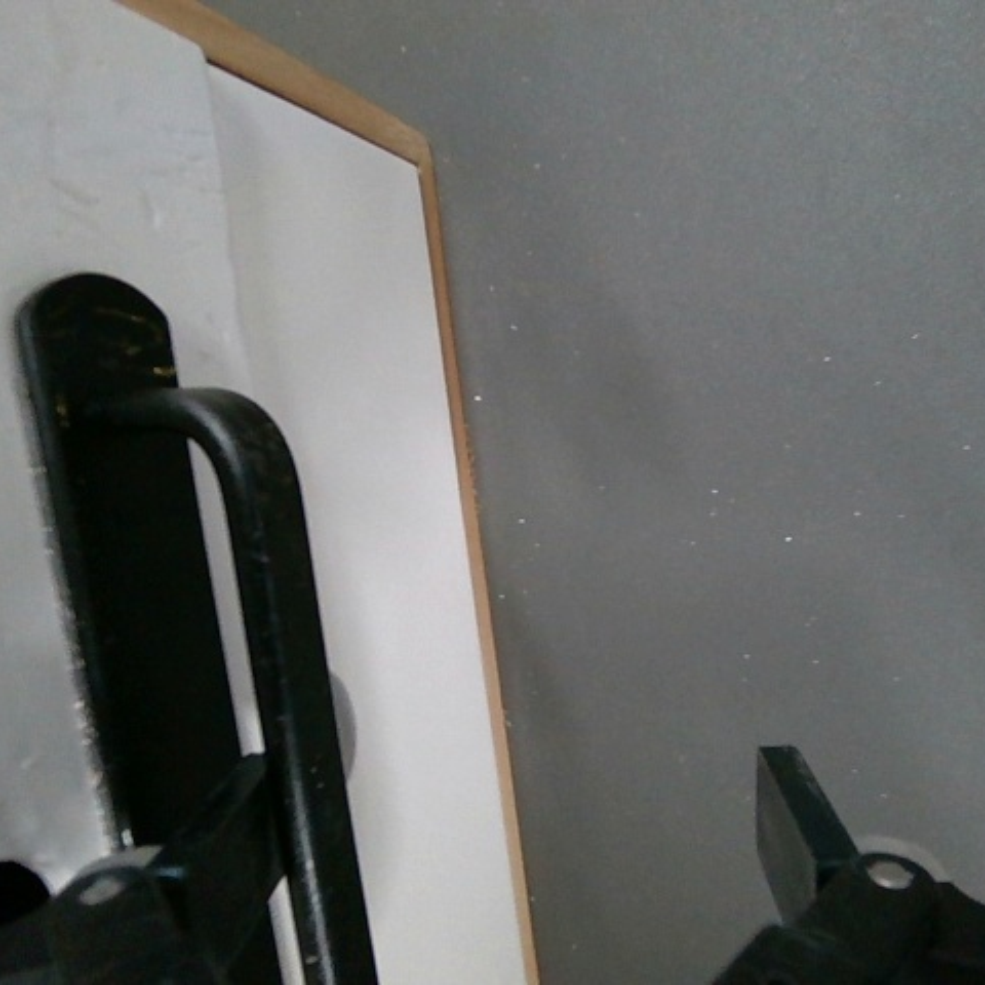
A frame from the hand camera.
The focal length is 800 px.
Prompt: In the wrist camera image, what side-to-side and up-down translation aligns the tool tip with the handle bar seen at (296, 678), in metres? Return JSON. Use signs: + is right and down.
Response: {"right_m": -0.038, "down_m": -0.034}

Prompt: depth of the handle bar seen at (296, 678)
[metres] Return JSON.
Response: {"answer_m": 0.136}

